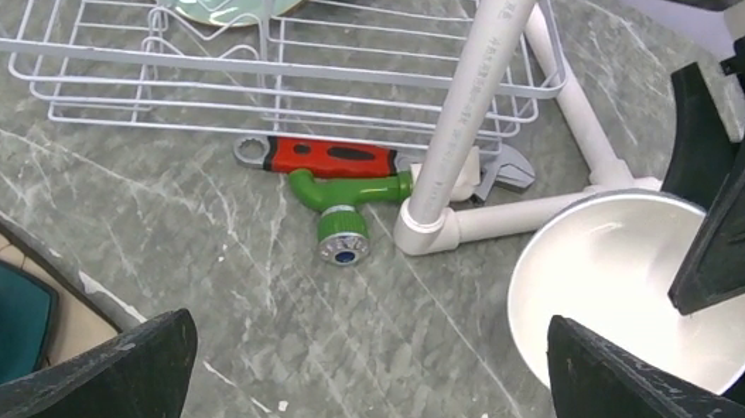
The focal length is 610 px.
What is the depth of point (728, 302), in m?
0.282
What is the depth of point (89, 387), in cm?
9.8
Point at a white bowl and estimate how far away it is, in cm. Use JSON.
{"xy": [597, 266], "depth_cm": 30.6}
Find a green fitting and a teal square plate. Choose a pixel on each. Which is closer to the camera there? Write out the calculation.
Green fitting: pixel (335, 196), depth ≈ 47.8 cm
Teal square plate: pixel (10, 298), depth ≈ 38.6 cm
Comparison: 38.6 < 47.8
Answer: teal square plate
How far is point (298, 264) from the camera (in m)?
0.469
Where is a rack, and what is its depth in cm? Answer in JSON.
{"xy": [331, 72], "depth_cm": 43.9}
